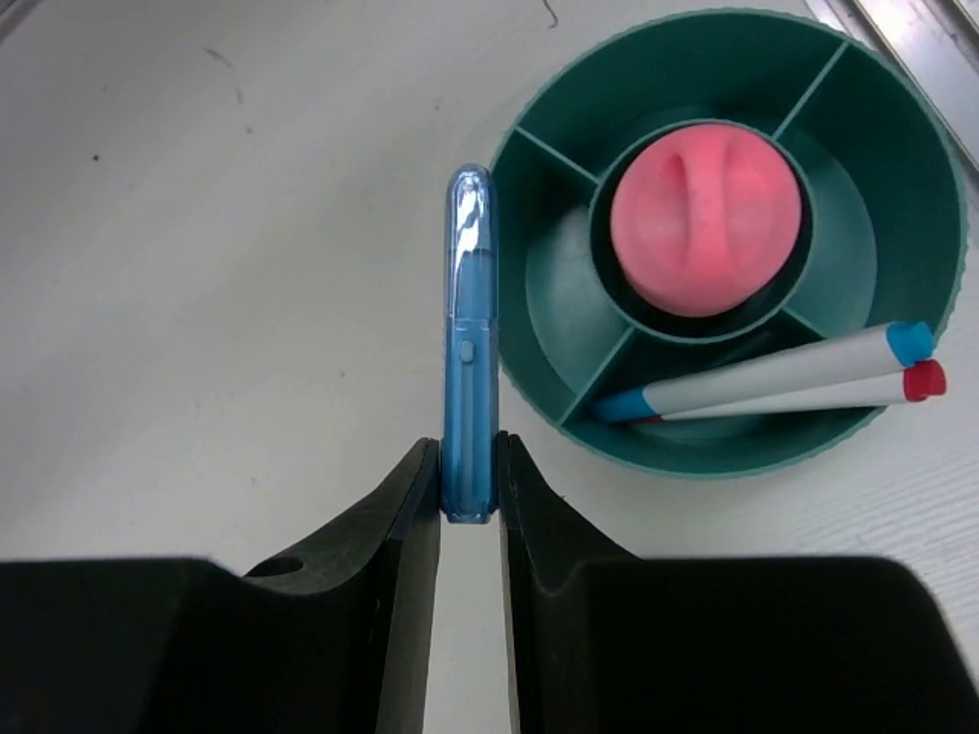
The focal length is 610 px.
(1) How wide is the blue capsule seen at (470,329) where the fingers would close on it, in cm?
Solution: 1.1 centimetres.
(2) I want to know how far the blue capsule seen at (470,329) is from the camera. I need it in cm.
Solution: 13.6 centimetres.
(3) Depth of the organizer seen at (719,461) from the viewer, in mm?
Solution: 209 millimetres.
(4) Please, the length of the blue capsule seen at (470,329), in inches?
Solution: 3.2 inches.
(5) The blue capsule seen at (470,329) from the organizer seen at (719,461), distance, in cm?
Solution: 11.8 centimetres.
